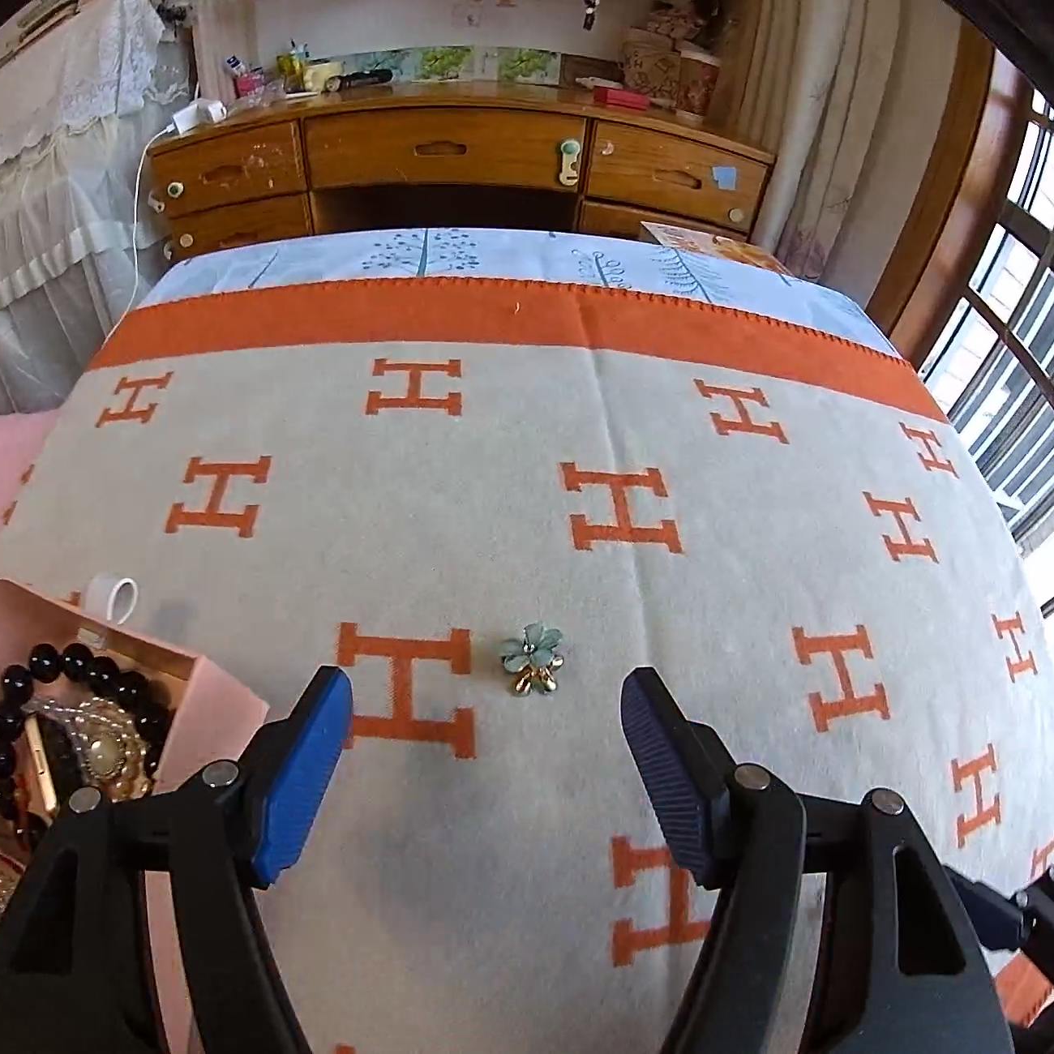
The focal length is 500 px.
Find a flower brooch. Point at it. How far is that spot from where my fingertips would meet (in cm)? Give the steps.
Where the fingertips would meet: at (479, 681), depth ~ 13.1 cm
Flower brooch: at (530, 657), depth ~ 15.7 cm
Ahead = object depth - fingertip depth = 15.7 - 13.1 = 2.6 cm
Right of the fingertips ~ 1.6 cm
Down from the fingertips ~ -0.1 cm
Straight-line distance = sqrt(ahead**2 + right**2 + down**2) = sqrt(2.6**2 + 1.6**2 + (-0.1)**2) = 3.1 cm
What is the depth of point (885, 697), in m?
0.15
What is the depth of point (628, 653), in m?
0.17
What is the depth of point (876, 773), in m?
0.14
